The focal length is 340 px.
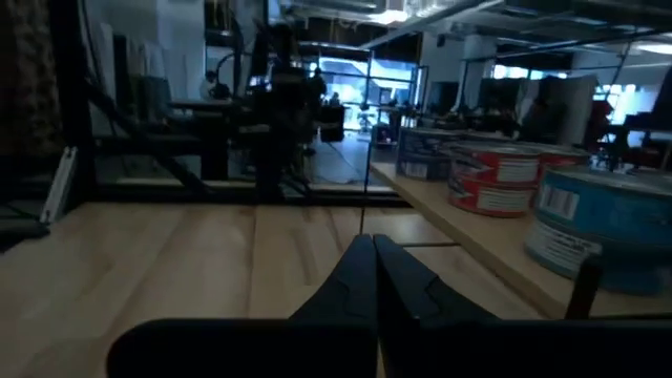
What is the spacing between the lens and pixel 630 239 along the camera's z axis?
0.20m

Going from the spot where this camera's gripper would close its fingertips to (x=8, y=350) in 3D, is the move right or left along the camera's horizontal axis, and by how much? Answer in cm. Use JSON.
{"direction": "left", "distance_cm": 30.8}

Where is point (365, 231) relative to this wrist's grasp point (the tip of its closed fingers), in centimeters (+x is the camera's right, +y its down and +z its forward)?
(4.1, 5.8, 54.8)

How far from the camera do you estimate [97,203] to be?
674 millimetres

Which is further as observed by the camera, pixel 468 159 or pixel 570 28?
pixel 570 28

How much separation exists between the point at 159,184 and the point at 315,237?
408 millimetres

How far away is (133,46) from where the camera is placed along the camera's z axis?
3300 mm

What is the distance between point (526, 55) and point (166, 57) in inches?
174.16

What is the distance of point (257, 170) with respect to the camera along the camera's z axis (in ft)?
2.39

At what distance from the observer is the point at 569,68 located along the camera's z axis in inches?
175.36

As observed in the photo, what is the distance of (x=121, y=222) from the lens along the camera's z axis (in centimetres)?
59.5

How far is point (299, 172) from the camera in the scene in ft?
2.56

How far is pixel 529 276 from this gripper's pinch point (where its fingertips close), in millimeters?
164

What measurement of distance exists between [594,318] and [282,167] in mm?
633

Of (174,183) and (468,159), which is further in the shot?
(174,183)

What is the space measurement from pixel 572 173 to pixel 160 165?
0.79 meters

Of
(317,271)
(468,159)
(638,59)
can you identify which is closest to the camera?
(468,159)

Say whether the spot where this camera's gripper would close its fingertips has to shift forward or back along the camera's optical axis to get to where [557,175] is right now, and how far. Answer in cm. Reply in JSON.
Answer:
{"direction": "forward", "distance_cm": 11.6}

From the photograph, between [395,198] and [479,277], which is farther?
[395,198]

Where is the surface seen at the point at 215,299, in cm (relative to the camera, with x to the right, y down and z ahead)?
(-14.7, 12.9, 40.5)

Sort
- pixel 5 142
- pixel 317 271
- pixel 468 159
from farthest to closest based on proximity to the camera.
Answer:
1. pixel 5 142
2. pixel 317 271
3. pixel 468 159

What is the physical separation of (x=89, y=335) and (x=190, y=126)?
95.9 cm

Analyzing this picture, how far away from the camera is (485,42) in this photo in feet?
14.90

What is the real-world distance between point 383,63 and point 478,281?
462.1 centimetres

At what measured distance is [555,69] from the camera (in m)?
4.49

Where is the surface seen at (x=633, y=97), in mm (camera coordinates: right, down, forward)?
(2972, -954, 3403)

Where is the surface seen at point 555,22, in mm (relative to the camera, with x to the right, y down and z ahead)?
(2782, -2169, 4326)
